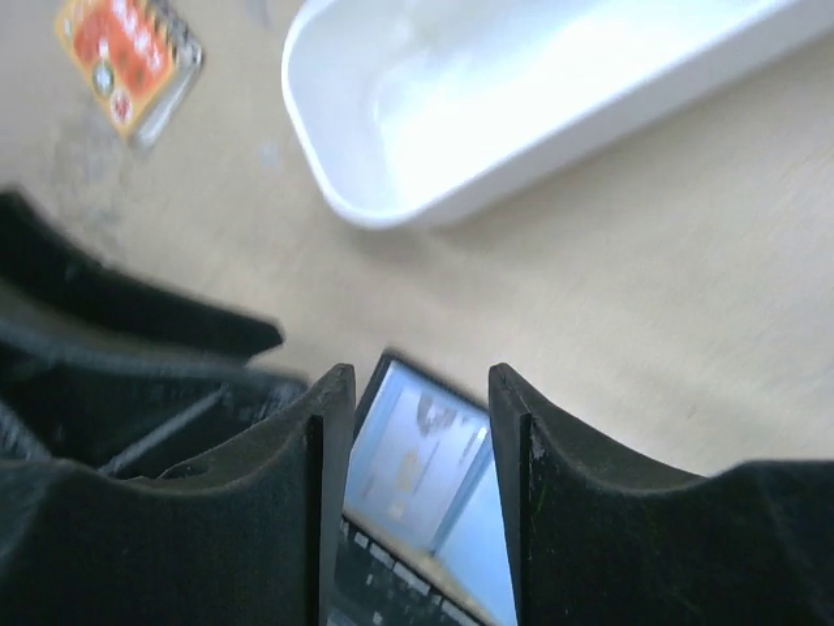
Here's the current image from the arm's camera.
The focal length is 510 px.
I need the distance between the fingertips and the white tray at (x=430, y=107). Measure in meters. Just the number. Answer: 0.193
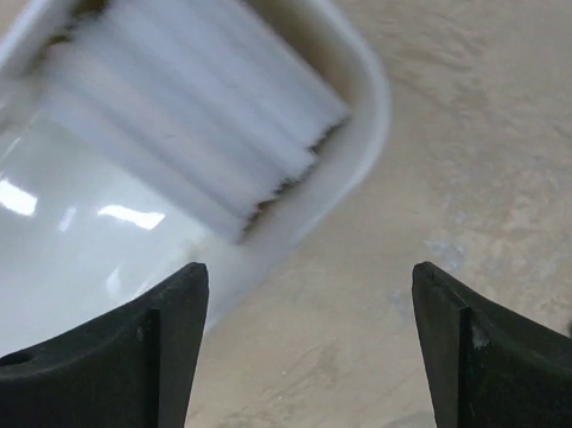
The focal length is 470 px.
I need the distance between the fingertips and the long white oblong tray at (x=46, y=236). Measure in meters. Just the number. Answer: 0.142
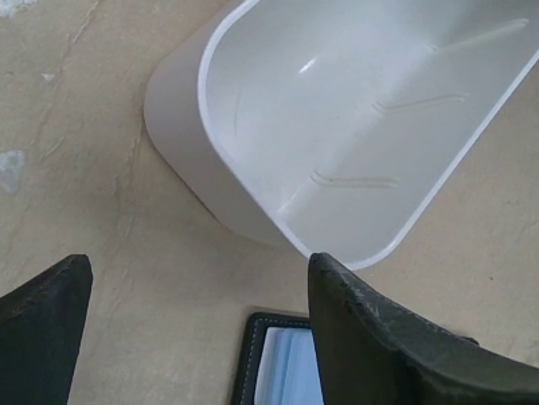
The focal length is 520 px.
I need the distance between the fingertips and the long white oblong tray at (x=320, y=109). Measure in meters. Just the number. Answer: 0.149
